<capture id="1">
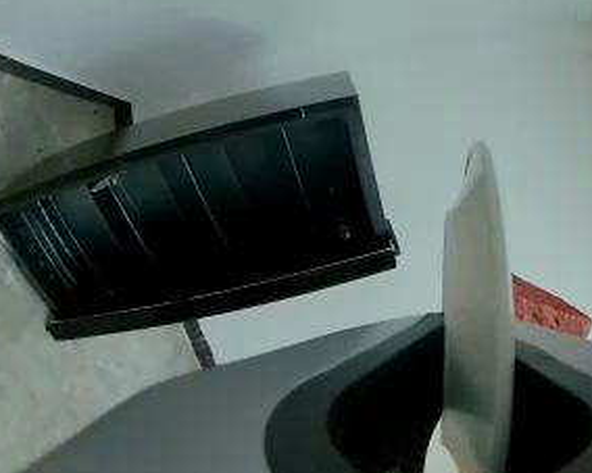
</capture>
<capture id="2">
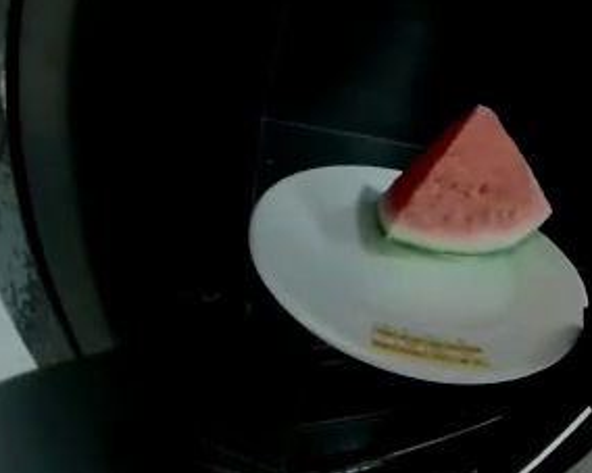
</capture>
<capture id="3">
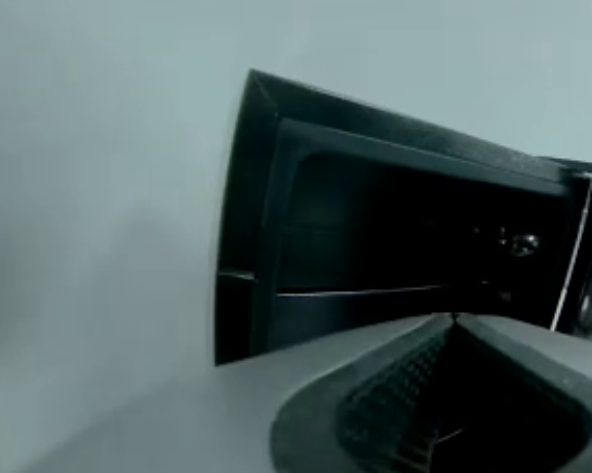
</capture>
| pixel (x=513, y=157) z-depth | 22 cm. |
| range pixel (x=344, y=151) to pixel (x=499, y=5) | 94 cm. |
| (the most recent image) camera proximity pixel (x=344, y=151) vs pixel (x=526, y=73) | Pixel (x=344, y=151). |
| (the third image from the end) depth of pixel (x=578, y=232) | 113 cm. |
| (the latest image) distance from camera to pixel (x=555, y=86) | 66 cm. |
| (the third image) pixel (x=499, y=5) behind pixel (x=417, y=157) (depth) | 43 cm. |
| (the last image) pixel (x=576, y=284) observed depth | 29 cm. |
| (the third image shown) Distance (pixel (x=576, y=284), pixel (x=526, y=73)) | 76 cm. |
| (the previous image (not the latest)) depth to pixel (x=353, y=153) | 30 cm. |
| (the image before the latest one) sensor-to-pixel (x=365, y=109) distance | 28 cm. |
